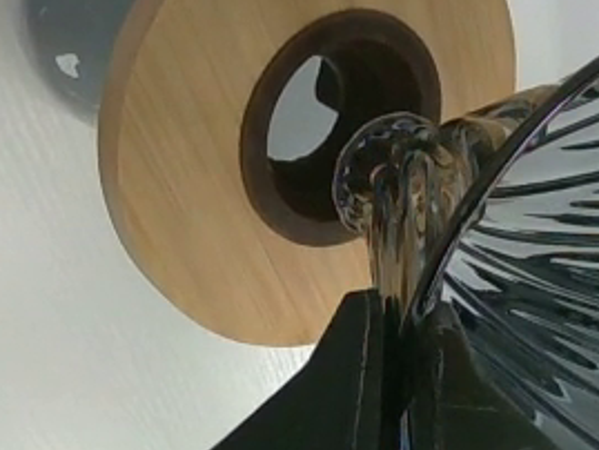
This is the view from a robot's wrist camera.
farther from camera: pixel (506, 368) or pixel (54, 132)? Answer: pixel (54, 132)
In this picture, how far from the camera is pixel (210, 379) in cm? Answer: 41.4
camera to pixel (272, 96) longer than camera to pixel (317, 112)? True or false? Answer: false
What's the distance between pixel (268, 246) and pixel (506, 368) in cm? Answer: 6.6
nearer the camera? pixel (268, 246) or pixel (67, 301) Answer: pixel (268, 246)
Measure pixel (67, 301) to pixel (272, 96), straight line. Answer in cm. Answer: 18.7
